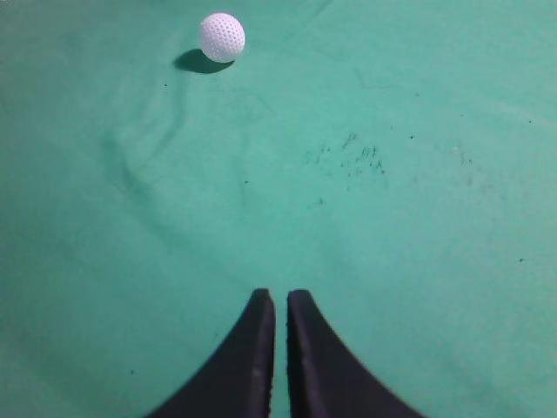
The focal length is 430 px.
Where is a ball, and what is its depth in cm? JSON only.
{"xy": [221, 30], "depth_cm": 35.9}
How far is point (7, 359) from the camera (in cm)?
21.7
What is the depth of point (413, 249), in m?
0.255
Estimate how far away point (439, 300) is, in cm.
23.3
